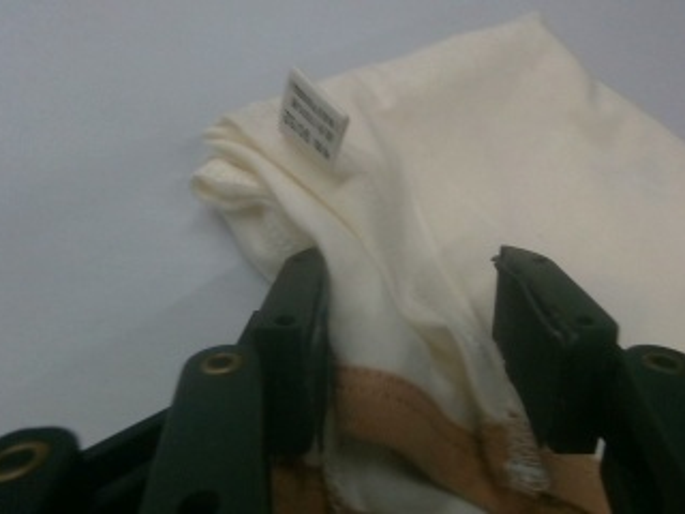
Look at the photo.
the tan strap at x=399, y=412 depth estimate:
0.076 metres.
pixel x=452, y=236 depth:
0.103 metres.
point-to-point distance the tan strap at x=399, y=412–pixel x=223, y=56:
0.126 metres.
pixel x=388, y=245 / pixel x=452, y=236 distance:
0.018 metres.
